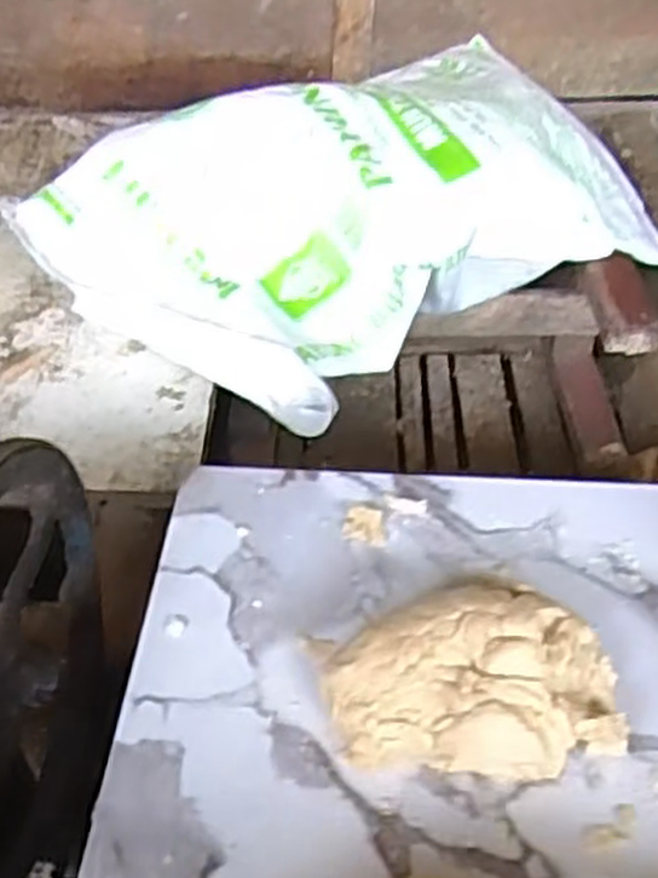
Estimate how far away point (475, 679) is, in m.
0.442
